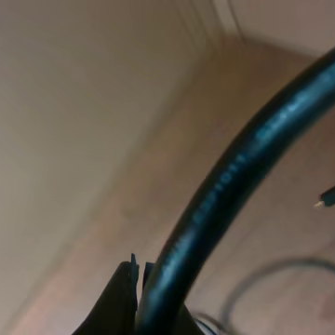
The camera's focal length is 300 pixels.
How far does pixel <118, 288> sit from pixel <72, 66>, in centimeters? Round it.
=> 38
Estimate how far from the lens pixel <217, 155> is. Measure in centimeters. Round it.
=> 48
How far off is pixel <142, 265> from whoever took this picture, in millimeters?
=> 480
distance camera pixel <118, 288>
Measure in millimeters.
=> 72
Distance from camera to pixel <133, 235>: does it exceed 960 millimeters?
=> no
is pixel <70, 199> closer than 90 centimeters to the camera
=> yes
